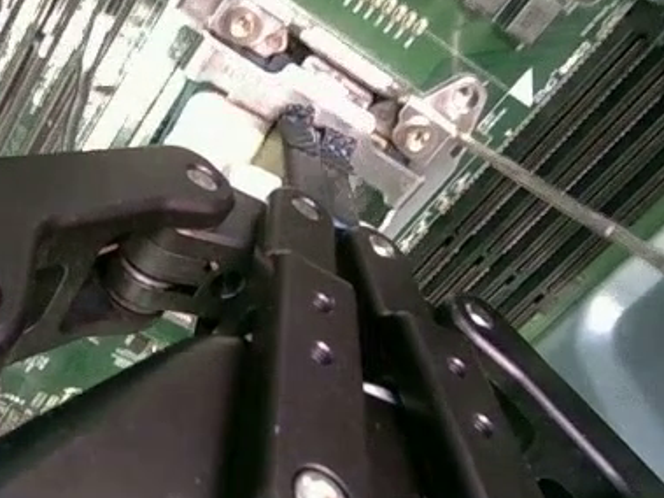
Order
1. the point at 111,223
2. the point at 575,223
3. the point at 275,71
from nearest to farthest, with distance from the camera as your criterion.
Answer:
the point at 111,223 < the point at 275,71 < the point at 575,223

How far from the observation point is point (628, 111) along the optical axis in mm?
160

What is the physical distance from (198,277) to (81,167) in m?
0.027

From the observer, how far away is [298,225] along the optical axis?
11.3 cm

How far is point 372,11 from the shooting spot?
145mm

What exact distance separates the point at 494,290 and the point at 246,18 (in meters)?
0.095

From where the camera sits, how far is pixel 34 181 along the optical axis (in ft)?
0.283

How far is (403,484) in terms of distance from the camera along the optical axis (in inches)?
3.29

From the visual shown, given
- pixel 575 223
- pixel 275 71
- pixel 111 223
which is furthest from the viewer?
pixel 575 223

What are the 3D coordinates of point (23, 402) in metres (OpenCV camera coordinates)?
(-0.092, 0.046, 0.200)

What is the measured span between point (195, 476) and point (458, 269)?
0.406 feet

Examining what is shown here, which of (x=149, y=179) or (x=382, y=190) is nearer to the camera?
(x=149, y=179)

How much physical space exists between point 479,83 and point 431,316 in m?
0.061

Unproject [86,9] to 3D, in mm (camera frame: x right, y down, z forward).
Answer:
(-51, -50, 138)

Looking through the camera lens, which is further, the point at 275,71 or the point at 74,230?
the point at 275,71

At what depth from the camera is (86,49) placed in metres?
0.142

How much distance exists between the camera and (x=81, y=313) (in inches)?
4.17

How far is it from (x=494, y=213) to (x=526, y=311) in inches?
1.27

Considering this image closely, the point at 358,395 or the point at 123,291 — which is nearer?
the point at 358,395

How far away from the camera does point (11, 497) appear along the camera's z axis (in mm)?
54

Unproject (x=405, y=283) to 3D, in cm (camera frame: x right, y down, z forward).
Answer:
(1.2, 0.6, 12.1)

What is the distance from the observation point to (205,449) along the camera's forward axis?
0.071 metres

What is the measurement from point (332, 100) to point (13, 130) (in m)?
0.073
